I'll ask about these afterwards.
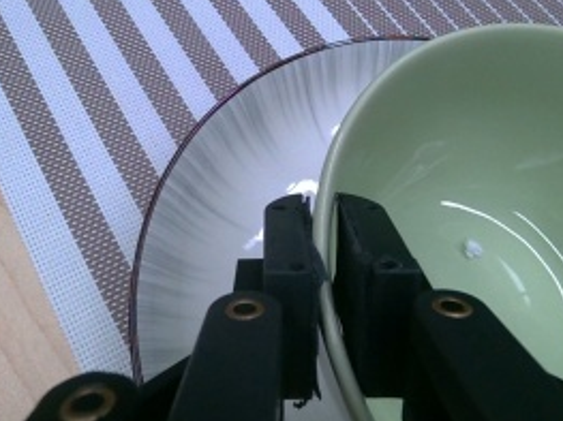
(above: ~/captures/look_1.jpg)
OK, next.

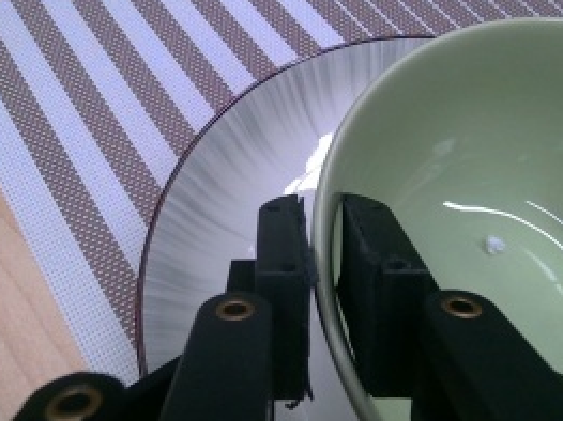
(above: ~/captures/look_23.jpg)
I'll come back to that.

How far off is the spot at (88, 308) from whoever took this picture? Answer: Around 15.2 centimetres.
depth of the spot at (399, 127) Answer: Somewhere near 12.0 centimetres.
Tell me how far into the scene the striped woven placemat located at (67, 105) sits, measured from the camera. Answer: That's 18.5 centimetres.
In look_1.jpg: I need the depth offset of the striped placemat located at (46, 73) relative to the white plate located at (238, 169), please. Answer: Around 2.4 centimetres, I think.
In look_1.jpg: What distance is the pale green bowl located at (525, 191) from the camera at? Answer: Maybe 16.1 centimetres.
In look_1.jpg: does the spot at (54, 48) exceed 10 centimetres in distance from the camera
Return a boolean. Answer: true
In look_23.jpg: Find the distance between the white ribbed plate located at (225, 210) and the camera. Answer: Its depth is about 15.2 centimetres.
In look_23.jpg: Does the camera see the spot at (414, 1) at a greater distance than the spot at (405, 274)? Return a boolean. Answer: true
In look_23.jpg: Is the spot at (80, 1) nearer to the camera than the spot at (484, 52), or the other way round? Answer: That's the spot at (484, 52).
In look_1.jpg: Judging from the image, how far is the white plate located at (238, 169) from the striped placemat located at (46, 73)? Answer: I get 8.9 centimetres.
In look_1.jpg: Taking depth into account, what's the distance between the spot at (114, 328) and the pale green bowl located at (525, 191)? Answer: I'd say 14.4 centimetres.
